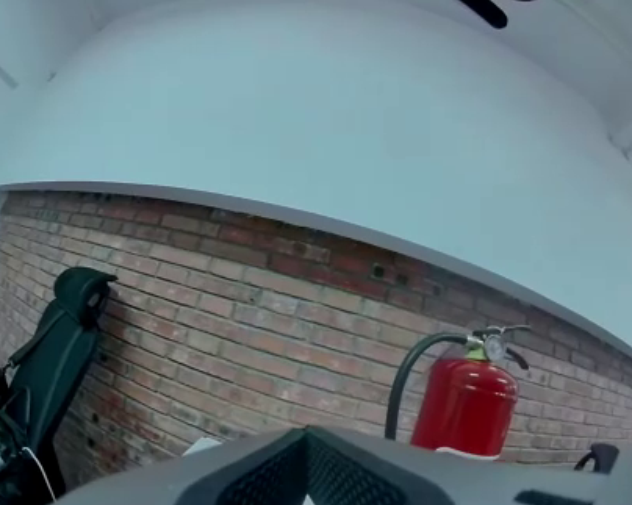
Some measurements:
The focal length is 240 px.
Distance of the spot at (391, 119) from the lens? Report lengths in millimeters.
Its depth is about 729 mm.
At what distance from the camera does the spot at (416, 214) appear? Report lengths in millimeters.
Looks like 611 mm.
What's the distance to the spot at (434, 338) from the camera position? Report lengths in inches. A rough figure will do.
About 11 in from the camera.
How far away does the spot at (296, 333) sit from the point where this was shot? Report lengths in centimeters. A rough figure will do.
I'd say 63 cm.
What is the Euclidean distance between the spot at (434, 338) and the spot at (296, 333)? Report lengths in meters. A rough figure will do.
Somewhere around 0.43 m.
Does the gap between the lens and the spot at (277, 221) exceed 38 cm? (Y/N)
Y.
